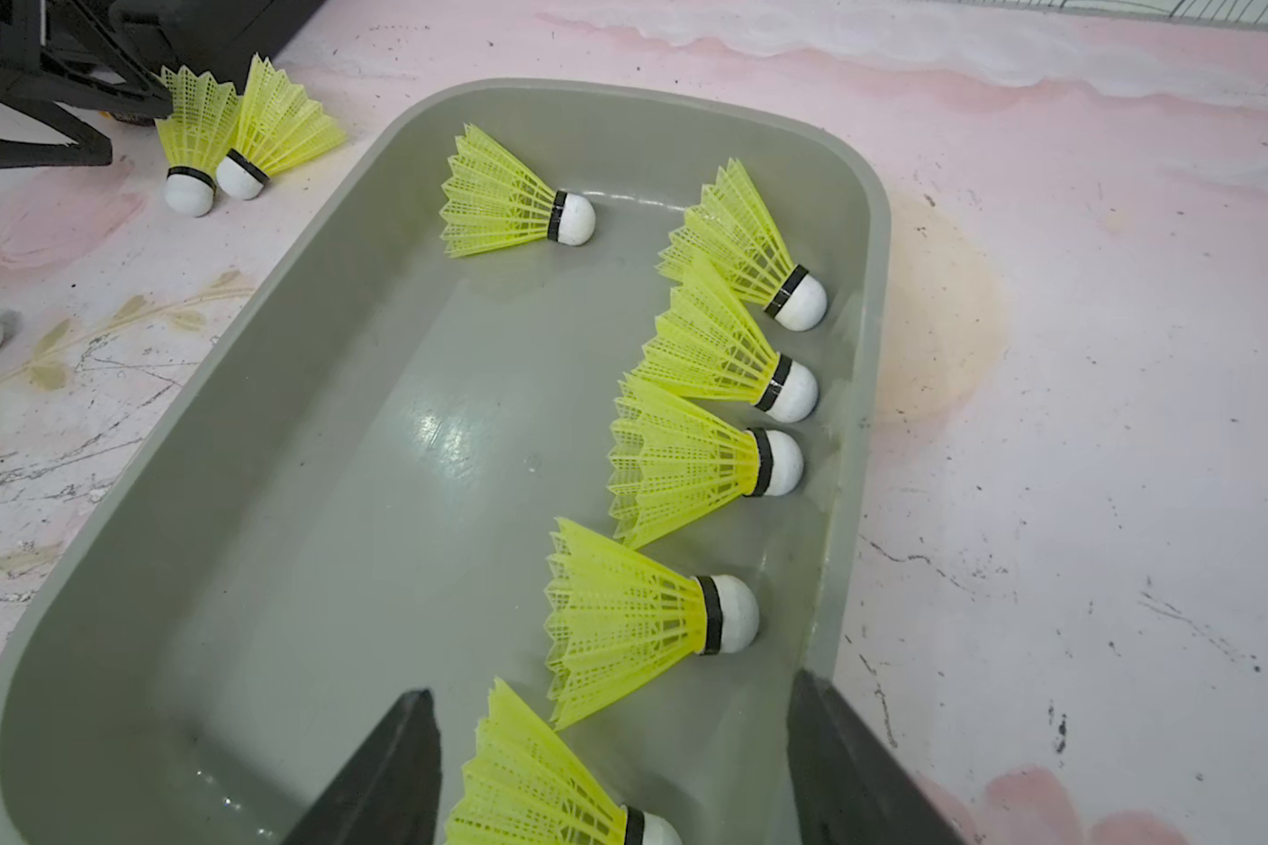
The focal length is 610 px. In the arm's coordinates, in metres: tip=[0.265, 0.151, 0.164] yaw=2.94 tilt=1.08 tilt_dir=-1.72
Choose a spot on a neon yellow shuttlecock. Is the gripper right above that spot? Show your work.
Neon yellow shuttlecock: pixel (536, 833)
Where the gripper would land: (645, 779)
Offset right in the image ~ -0.031 m
Offset up in the image ~ -0.014 m
Image right, in the arm's axes = (cos(yaw), sin(yaw)) = (cos(2.94), sin(2.94)) = (-0.980, 0.200)
Image up, in the arm's axes = (-sin(yaw), cos(yaw)) = (-0.200, -0.980)
Move = offset right * image right + offset up * image up = -0.031 * (-0.980, 0.200) + (-0.014) * (-0.200, -0.980) = (0.033, 0.008) m
New position = tip + move = (0.265, 0.151) + (0.033, 0.008) = (0.298, 0.159) m
Distance to move = sqrt(0.033**2 + 0.008**2) = 0.034 m
Lined up (within 0.02 m)? 0.034 >= 0.02, so no
